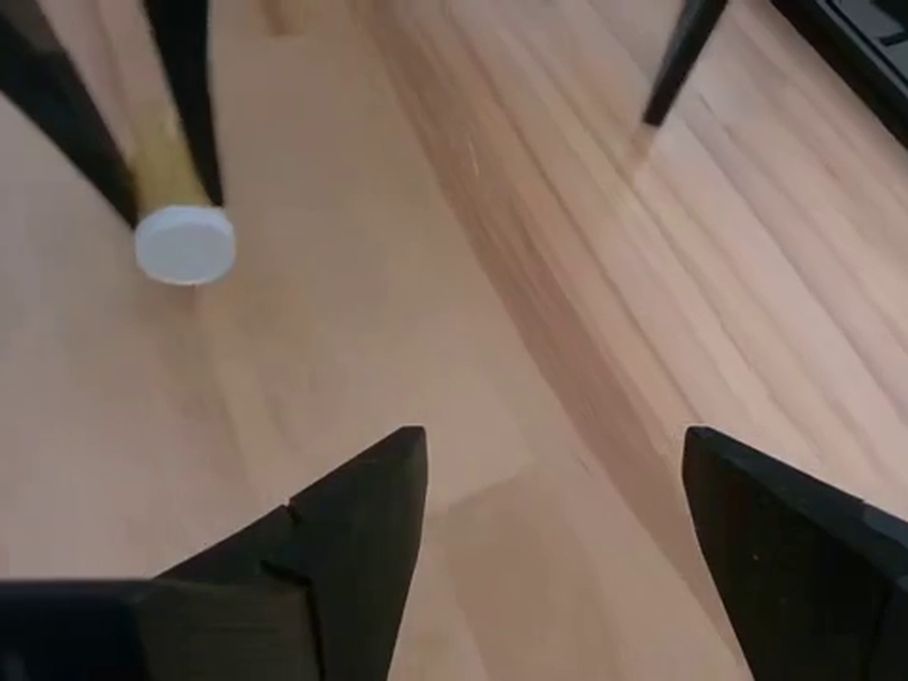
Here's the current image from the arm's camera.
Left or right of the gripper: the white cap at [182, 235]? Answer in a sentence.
For alignment with the white cap at [182, 235], the direction of travel is left.

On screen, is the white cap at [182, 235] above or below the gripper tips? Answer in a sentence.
In the photo, the white cap at [182, 235] is above the gripper tips.

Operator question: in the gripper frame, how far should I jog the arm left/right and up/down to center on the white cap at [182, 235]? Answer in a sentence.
To center the white cap at [182, 235] on the tool axis, the gripper moves 10.5 cm left and 2.2 cm up.

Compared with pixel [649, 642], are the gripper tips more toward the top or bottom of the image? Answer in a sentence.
The gripper tips are closer to the top edge than pixel [649, 642].

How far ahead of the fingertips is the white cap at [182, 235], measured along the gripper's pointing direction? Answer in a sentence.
The white cap at [182, 235] lies ahead of the gripper tips, along the gripper axis, by 8.2 cm.

